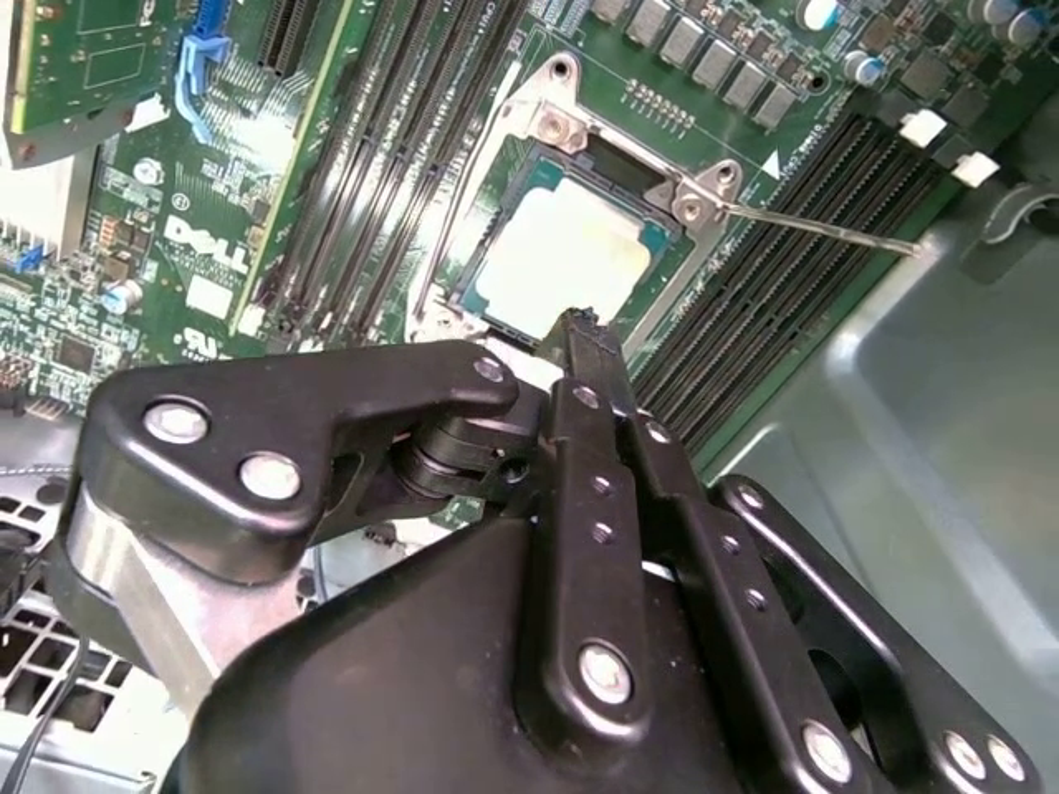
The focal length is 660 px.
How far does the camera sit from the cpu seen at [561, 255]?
Around 19.6 cm.
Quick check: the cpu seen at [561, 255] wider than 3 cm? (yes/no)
Yes.
